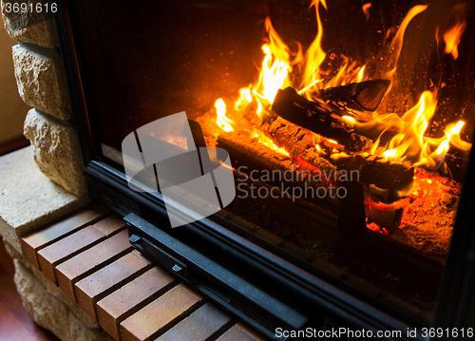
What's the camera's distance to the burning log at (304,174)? approximately 93.9 cm
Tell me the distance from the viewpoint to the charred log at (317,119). approximately 100.6 cm
